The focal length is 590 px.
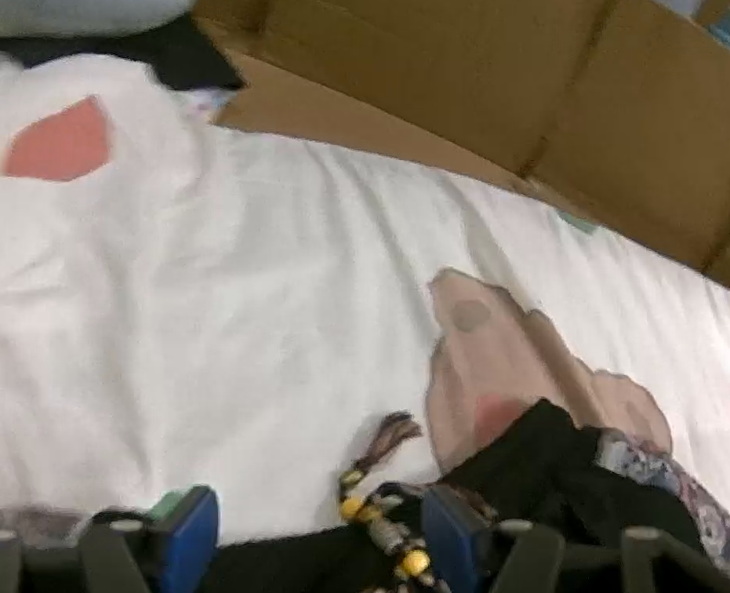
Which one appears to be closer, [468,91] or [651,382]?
[651,382]

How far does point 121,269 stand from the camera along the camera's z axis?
0.314m

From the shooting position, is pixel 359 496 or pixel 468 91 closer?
pixel 359 496

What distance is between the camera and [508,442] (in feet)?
0.996

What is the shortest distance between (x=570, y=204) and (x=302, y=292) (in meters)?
0.311

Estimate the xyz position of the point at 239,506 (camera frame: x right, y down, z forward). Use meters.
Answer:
(-0.060, 0.100, 0.263)

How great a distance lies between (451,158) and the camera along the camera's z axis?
53.1cm

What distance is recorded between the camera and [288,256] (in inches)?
14.21

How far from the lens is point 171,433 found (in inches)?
10.90

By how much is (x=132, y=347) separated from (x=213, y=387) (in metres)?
0.049

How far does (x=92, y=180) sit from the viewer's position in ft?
1.060

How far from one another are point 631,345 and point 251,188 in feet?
0.978

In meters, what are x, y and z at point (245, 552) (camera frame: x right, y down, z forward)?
(-0.052, 0.113, 0.238)

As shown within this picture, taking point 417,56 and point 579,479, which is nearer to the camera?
point 579,479

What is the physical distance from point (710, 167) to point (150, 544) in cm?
55.0

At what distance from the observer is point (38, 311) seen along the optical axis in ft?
0.928

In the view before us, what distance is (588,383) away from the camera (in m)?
0.368

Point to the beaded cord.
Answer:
(394, 553)
